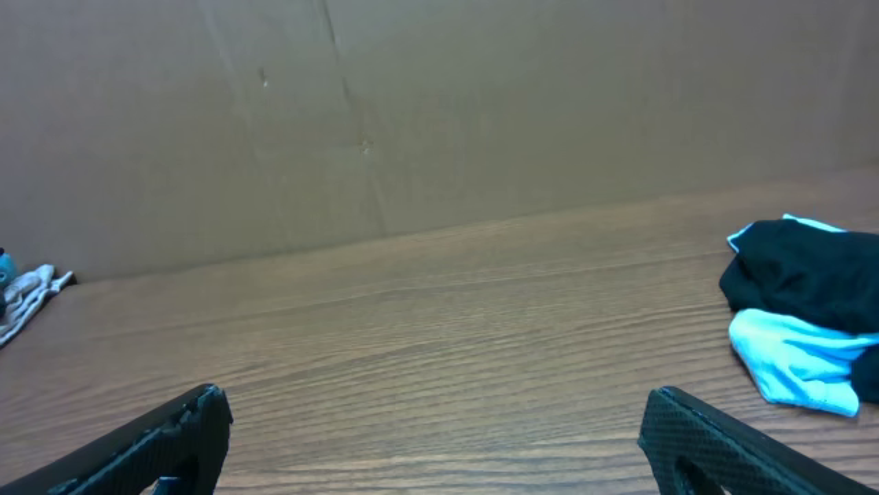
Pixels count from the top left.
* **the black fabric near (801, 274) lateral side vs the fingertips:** right
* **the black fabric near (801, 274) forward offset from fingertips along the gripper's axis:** 22.6 cm
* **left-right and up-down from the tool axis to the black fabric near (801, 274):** right 27.6 cm, then down 8.8 cm
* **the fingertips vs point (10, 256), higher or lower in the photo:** lower
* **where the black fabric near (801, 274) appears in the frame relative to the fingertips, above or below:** above
